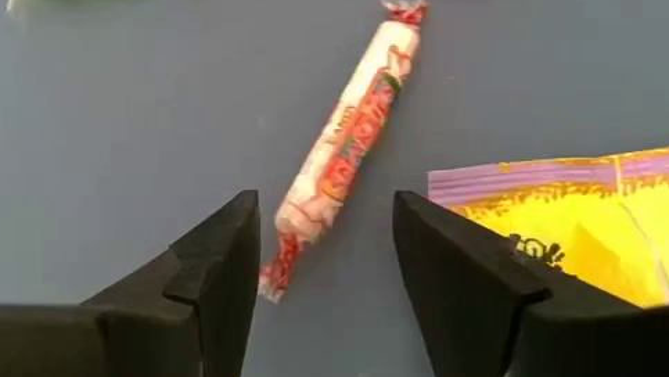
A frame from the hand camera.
The yellow packet @ x=618, y=216 is to the right of the end effector, true?
Answer:
Yes
How far above or below the gripper's pointing line does the candy @ x=323, y=182 sit in the in-hand camera?
Answer:
Up 6 mm
Let me know the depth of the yellow packet @ x=618, y=216.
Answer:
103 mm
